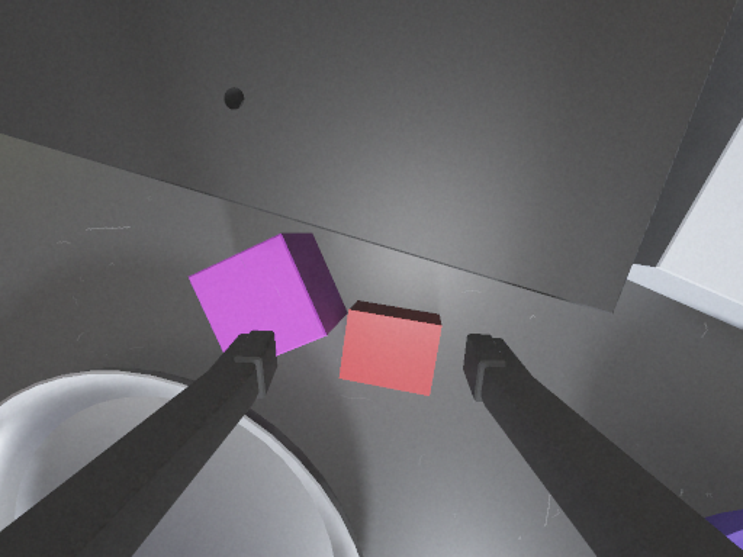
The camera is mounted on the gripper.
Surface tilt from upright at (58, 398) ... 54°
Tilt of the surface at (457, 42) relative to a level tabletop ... 0°
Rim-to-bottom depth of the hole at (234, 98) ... 8 millimeters
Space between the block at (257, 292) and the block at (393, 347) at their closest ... 3 millimeters
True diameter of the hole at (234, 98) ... 5 millimeters
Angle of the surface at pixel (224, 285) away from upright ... 90°
